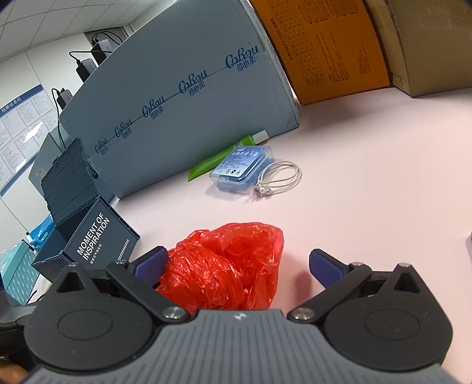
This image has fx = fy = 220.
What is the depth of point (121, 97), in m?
0.332
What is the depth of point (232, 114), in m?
0.336
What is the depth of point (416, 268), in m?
0.109
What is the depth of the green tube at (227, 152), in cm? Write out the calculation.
Actual span ≈ 15.4 cm
Opposite edges: (188, 175), (265, 132)
Apparent span = sqrt((265 - 188)^2 + (175 - 132)^2) = 88 px
Distance from the camera = focal length * actual span / apparent span = 220 * 15.4 / 88 = 38.5 cm
